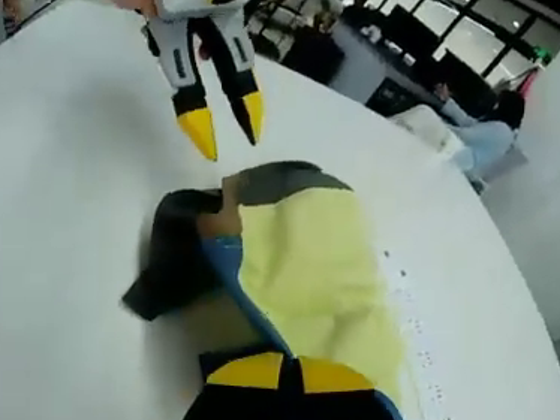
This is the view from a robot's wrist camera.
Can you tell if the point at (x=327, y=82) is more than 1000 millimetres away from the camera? yes
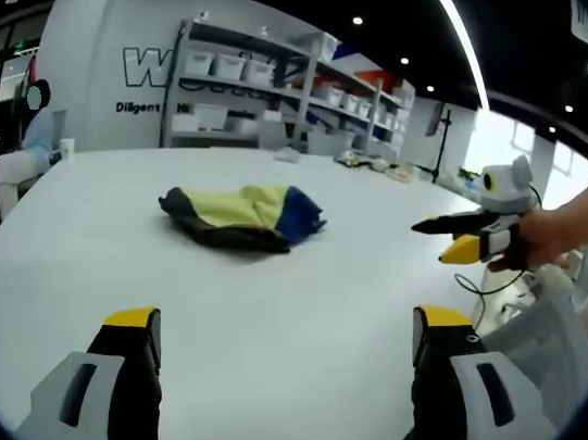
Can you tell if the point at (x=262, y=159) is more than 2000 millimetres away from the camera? no
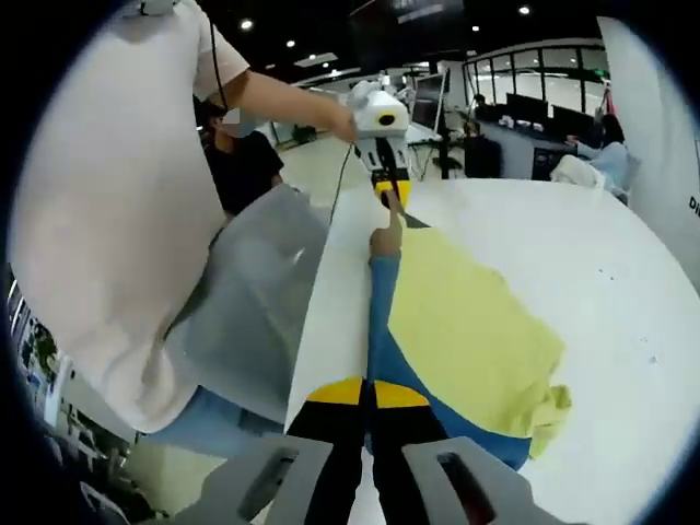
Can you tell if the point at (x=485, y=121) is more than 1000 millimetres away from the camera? yes
